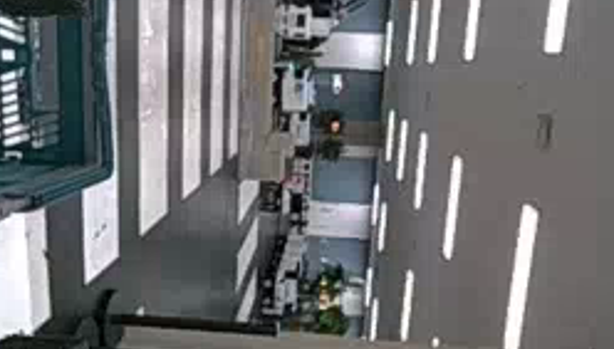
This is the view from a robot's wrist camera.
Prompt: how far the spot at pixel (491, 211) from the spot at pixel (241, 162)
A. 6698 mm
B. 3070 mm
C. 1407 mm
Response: B.

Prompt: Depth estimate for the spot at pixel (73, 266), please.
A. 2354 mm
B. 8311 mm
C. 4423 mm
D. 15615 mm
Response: A.

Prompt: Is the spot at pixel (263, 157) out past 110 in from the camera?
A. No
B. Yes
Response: B.

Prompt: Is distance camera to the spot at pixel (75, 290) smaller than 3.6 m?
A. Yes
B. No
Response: A.

